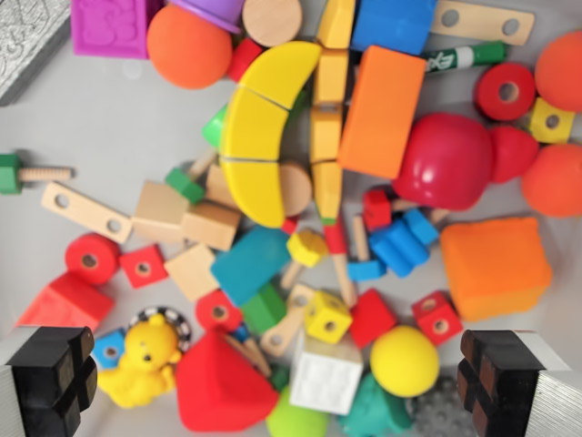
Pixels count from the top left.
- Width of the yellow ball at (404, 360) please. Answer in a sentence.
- To fit around the yellow ball at (404, 360), the fingers should spread 5.8 cm.
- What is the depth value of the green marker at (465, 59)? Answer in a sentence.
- Relative to the camera, the green marker at (465, 59) sits at a depth of 37.2 cm.
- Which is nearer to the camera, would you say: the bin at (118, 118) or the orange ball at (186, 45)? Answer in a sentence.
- In this photo, of the bin at (118, 118) and the orange ball at (186, 45), the one closer to the camera is the orange ball.
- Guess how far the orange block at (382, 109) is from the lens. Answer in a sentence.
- The orange block at (382, 109) is at a depth of 34.1 cm.
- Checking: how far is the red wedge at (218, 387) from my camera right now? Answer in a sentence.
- The red wedge at (218, 387) has a depth from the camera of 40.2 cm.
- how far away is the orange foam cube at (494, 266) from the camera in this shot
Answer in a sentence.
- The estimated depth of the orange foam cube at (494, 266) from the camera is 39.1 cm.
